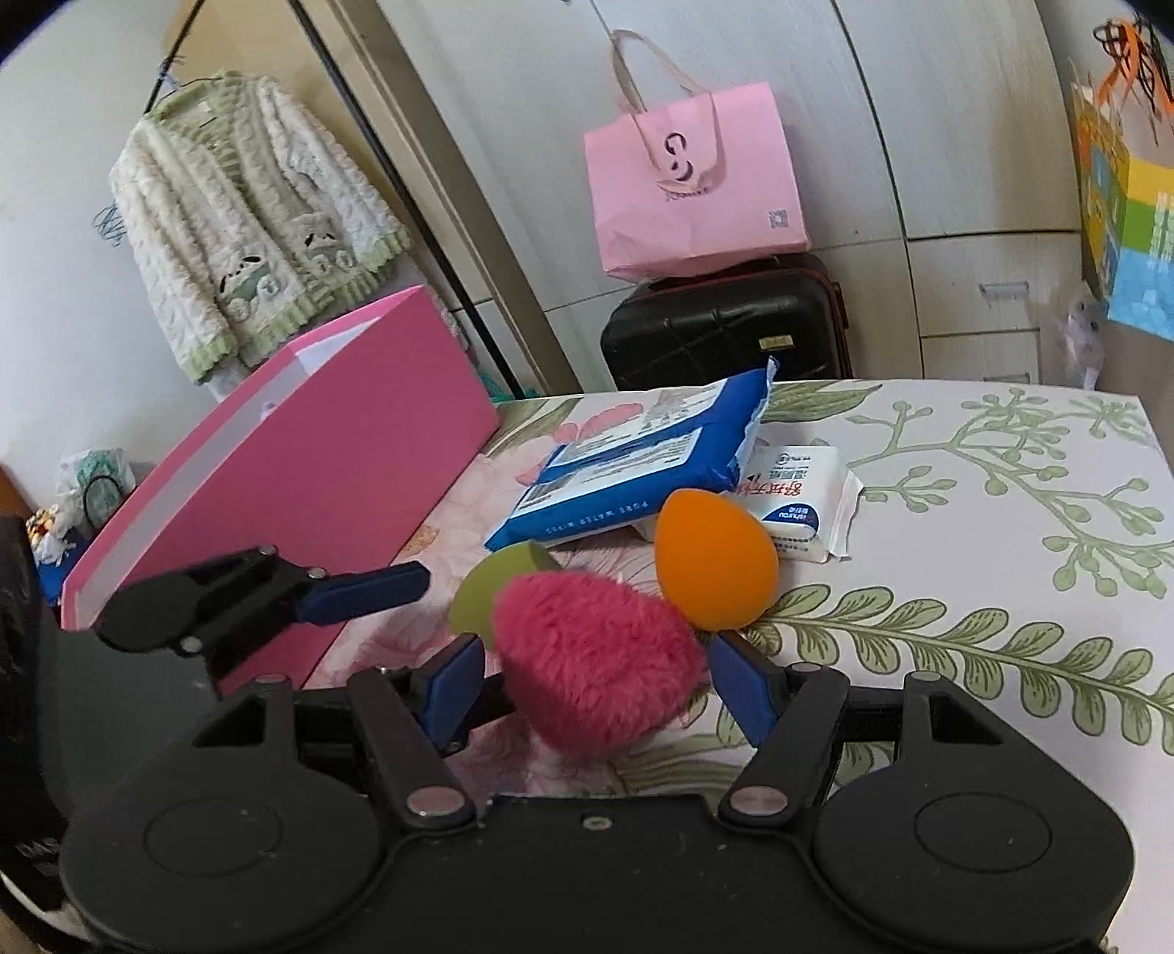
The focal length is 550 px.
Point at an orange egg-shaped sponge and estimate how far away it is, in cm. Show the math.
Location: (715, 555)
Edges: (655, 559), (778, 559)
Size in the image = 778 − 655 = 123 px
True size ≈ 3.8 cm
Distance from the camera = focal length × true size ÷ size in the image = 550 × 3.8 ÷ 123 = 17.0 cm
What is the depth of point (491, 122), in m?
0.770
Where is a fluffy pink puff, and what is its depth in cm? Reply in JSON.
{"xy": [601, 660], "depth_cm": 15.1}
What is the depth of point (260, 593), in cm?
17.4
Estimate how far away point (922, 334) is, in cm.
80.6
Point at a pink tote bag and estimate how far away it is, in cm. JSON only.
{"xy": [695, 190], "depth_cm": 66.5}
